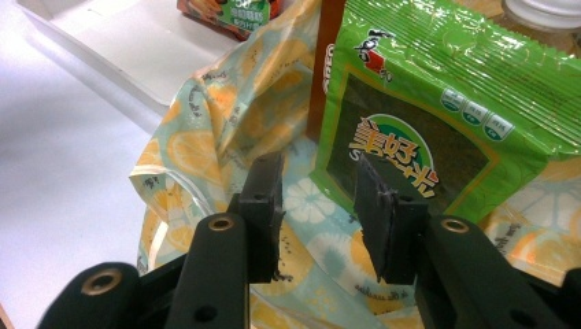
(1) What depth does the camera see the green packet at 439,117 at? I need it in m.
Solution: 0.132 m or so.
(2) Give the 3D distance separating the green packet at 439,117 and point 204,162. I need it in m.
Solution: ~0.126 m
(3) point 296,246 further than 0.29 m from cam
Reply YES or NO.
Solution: NO
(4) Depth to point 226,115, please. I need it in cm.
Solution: It's 19.6 cm away.
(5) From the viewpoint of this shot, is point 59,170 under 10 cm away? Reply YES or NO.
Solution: NO
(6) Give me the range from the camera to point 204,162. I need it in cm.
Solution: I'd say 17.7 cm.
